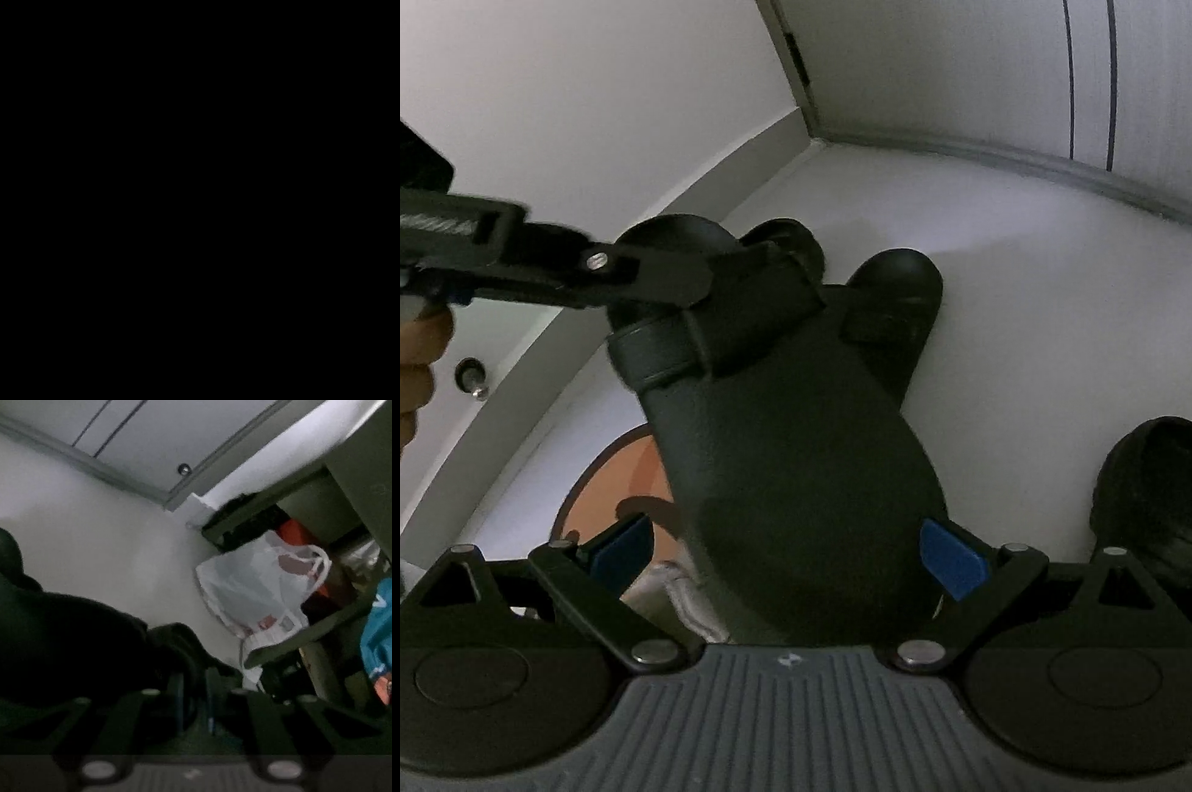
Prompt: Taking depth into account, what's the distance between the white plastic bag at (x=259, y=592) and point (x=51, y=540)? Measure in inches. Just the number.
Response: 15.5

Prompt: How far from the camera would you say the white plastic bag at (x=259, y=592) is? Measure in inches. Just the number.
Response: 24.1

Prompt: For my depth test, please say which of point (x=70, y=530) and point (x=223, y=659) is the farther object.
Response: point (x=223, y=659)

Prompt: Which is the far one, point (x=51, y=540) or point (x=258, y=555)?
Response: point (x=258, y=555)

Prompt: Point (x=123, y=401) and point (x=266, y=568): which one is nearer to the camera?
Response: point (x=123, y=401)

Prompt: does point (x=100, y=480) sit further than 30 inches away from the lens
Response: Nope.

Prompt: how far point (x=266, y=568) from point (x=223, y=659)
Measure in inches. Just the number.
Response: 7.8

